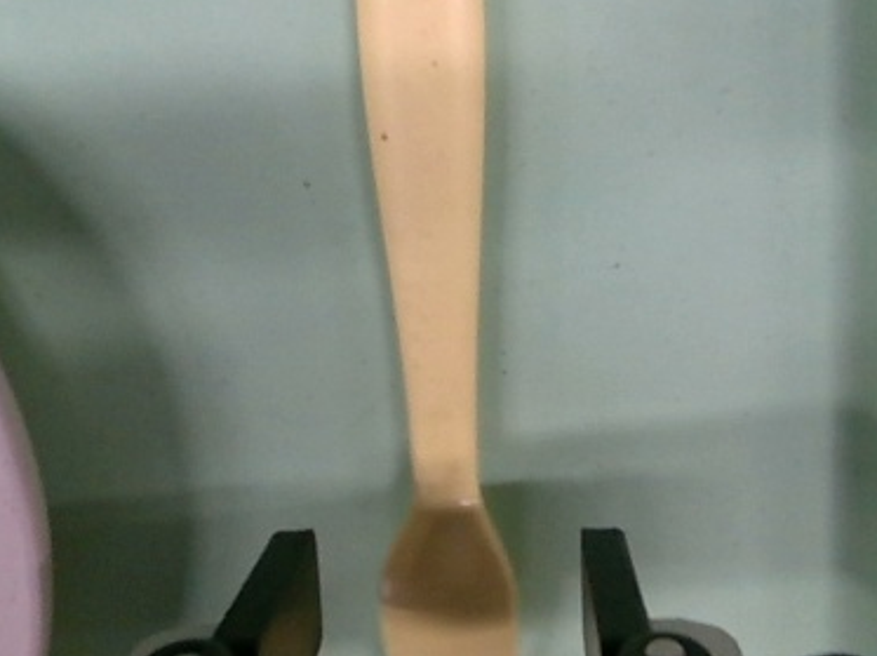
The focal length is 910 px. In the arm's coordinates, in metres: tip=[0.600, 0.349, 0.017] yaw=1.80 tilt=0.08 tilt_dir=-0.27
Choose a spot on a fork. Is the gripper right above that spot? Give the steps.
Fork: at (447, 612)
Spot straight below the gripper: (453, 554)
Gap right in the image ≈ -0.001 m
Gap up in the image ≈ -0.012 m
Image right, in the arm's axes = (cos(yaw), sin(yaw)) = (cos(1.80), sin(1.80)) = (-0.227, 0.974)
Image up, in the arm's axes = (-sin(yaw), cos(yaw)) = (-0.974, -0.227)
Move = gap right · image right + gap up · image up = -0.001 · (-0.227, 0.974) + (-0.012) · (-0.974, -0.227) = (0.012, 0.002) m
Goal = tip + move = (0.600, 0.349) + (0.012, 0.002) = (0.612, 0.351) m
Distance to move = √(0.012² + 0.002²) = 0.012 m
Lined up (within 0.02 m)? 0.012 < 0.02, so yes
